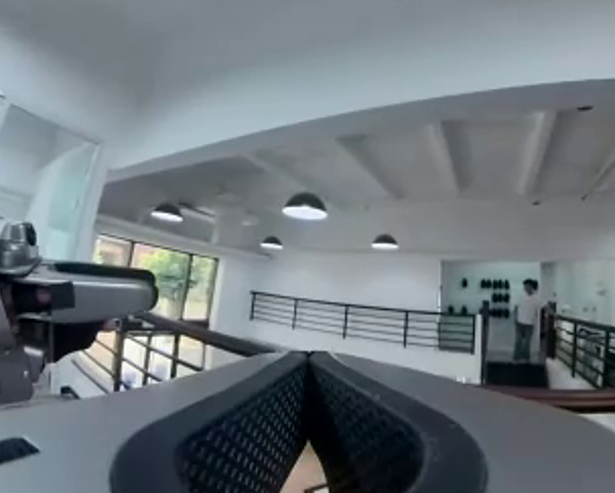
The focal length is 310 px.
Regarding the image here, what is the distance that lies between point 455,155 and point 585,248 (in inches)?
142.07

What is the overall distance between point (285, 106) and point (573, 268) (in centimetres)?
687.3

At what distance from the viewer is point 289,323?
7776 mm

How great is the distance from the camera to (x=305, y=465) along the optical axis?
93.4 cm

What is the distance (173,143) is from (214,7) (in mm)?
1447

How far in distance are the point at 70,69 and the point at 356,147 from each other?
3.91m

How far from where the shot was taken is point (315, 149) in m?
4.78

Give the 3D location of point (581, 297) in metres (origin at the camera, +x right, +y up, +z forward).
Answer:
(5.575, -1.246, 5.082)

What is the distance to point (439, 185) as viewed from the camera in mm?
5980

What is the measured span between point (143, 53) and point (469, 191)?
250.93 inches

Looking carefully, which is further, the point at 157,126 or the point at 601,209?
the point at 601,209

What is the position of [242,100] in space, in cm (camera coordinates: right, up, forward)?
(-44.6, 96.8, 189.2)

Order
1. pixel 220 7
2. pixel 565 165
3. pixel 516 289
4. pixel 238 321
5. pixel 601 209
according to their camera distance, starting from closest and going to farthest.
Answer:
pixel 220 7
pixel 565 165
pixel 601 209
pixel 516 289
pixel 238 321

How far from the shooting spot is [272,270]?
8203mm

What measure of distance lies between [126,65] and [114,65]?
13.9 centimetres

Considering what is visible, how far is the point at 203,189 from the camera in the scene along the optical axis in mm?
6234

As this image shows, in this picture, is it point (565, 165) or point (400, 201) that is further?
point (400, 201)

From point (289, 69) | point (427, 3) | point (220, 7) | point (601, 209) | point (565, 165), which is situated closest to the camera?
point (427, 3)

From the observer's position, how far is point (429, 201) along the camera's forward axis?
6.71 metres

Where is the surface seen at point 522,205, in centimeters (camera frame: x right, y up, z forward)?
(464.5, 75.5, 576.7)

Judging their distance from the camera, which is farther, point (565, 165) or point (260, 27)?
point (565, 165)

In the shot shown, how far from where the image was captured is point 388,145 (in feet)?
15.46

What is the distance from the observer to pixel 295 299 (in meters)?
7.83
